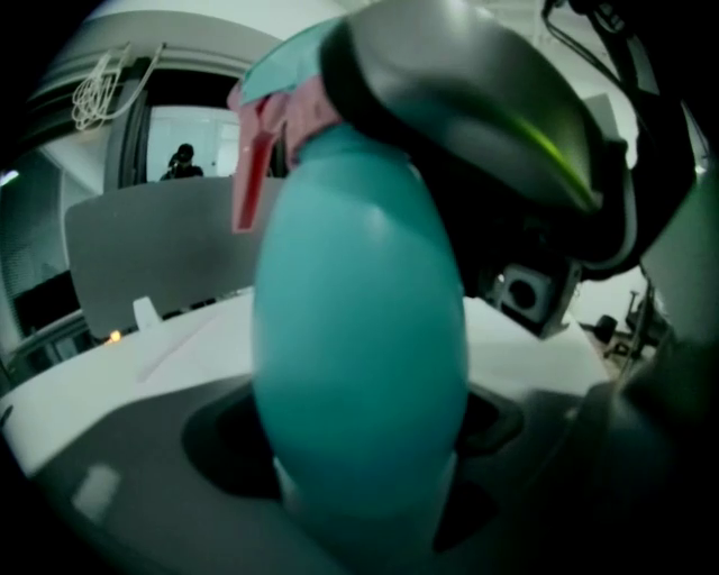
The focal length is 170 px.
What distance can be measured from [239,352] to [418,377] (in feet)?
0.648

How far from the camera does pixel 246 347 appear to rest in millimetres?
171

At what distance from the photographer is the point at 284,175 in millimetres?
734

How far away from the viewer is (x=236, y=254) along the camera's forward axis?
29.7 cm

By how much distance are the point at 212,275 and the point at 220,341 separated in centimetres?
17.0

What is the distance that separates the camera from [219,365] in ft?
0.455

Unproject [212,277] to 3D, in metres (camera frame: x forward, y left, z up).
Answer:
(0.269, 0.290, 0.020)

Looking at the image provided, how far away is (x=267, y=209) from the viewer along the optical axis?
1.059 ft

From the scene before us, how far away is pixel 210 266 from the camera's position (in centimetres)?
26.2

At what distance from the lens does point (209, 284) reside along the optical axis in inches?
10.50

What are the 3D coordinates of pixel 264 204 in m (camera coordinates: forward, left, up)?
(0.314, 0.207, 0.179)

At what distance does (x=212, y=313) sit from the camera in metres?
0.249

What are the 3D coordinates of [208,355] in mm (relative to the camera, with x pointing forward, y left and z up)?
(150, 178, -79)

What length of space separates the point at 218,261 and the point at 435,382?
0.386 m

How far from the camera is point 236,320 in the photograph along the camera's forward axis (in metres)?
0.231
